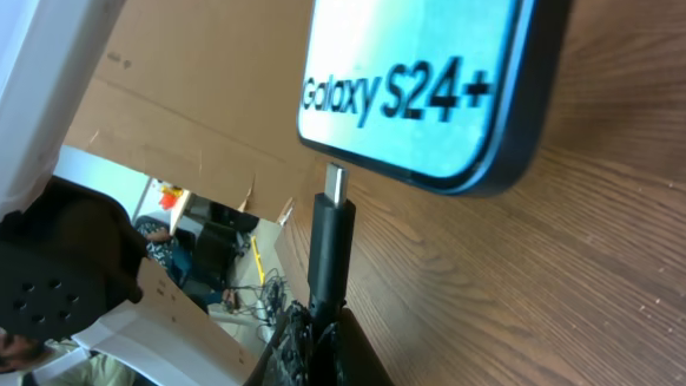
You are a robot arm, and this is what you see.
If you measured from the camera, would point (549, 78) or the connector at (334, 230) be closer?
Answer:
Point (549, 78)
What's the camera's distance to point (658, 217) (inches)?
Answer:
11.7 inches
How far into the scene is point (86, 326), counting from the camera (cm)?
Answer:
23.5 centimeters
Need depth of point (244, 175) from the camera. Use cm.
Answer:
87.4 centimeters
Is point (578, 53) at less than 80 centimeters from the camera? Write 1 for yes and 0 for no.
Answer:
1
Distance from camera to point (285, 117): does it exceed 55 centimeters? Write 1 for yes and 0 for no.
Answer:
1
